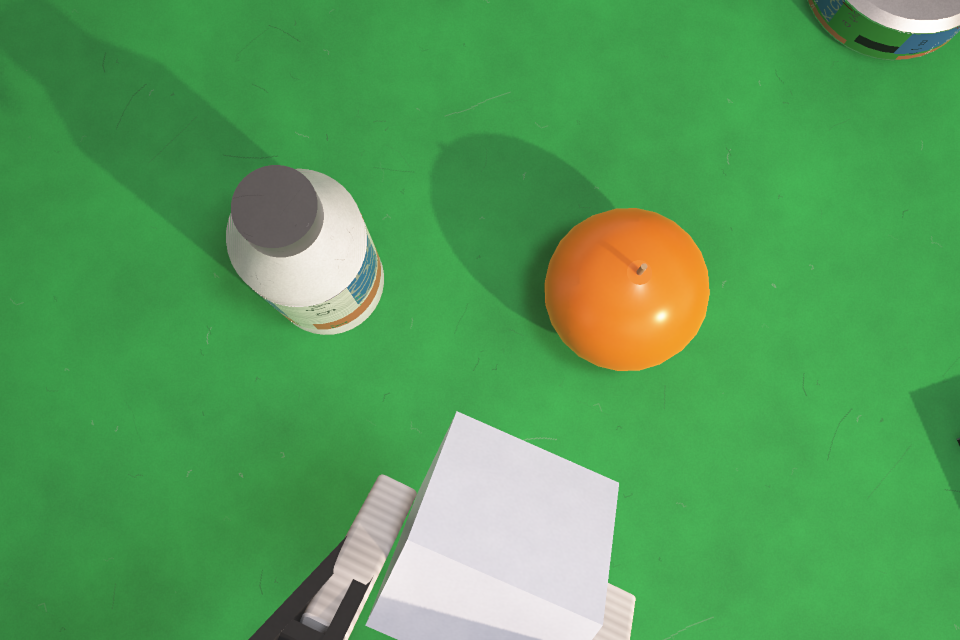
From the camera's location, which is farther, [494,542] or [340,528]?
[340,528]

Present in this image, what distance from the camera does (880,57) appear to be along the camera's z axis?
434mm

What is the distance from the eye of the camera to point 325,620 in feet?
0.515

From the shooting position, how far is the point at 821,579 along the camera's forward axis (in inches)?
15.57

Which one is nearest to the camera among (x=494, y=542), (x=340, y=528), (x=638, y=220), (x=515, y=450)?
(x=494, y=542)

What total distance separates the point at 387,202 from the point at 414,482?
133 mm

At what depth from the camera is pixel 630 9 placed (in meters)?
0.444

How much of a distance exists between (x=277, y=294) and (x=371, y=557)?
0.592 ft

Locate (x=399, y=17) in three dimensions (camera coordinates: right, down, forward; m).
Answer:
(-0.040, -0.151, 0.443)

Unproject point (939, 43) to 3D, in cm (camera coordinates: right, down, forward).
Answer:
(22.1, -13.3, 42.6)

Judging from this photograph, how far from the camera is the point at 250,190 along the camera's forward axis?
12.09 inches

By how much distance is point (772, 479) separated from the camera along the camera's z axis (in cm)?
40.3

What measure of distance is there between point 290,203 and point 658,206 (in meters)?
0.194

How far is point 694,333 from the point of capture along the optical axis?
14.68 inches

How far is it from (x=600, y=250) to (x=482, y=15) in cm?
15.8

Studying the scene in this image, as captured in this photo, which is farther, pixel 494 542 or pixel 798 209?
pixel 798 209

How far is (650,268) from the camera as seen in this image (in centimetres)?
35.4
